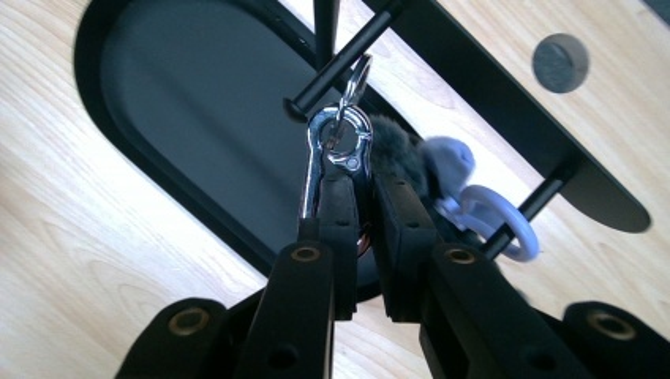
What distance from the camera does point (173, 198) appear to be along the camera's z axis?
0.271m

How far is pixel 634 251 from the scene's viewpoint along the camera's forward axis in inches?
11.61

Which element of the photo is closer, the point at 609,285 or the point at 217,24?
the point at 217,24

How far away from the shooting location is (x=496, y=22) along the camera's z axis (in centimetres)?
27.8

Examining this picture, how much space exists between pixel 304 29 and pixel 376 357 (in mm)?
273

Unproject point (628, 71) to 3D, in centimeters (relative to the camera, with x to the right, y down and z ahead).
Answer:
(24.7, -9.9, 28.6)

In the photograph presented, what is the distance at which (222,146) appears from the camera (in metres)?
0.270

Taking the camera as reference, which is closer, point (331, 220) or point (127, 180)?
point (331, 220)

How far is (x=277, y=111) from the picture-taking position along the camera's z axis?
271 millimetres

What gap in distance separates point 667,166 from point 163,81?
1.389ft

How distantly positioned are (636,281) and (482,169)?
0.556ft

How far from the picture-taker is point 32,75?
0.263 metres

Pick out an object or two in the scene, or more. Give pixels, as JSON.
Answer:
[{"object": "keychain", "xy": [340, 142]}]

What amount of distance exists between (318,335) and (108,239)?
0.280 meters

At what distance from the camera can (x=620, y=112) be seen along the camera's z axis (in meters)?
0.288

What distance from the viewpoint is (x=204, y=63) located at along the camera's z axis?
0.875ft

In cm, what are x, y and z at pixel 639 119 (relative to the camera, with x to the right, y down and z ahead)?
(25.8, -5.9, 28.9)

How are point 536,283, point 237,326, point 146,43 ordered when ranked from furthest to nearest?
point 536,283, point 146,43, point 237,326
